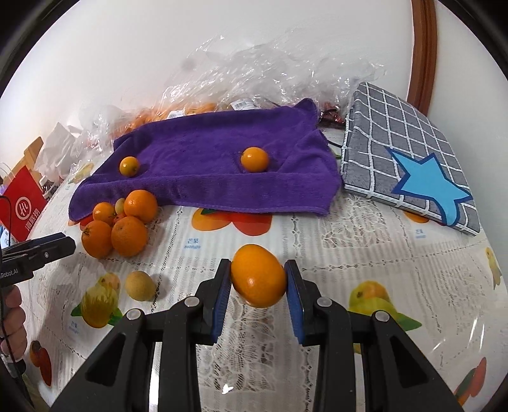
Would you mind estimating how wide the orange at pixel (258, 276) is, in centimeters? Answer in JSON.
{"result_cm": 4}
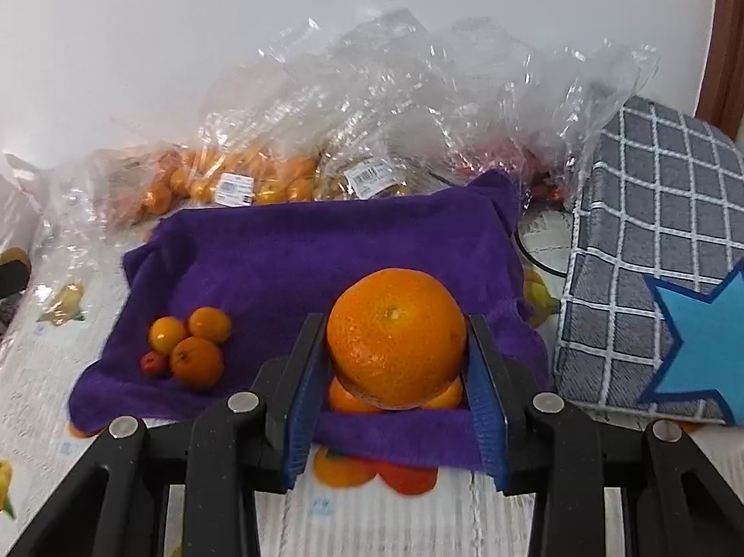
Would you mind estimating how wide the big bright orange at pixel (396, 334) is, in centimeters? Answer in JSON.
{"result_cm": 4}
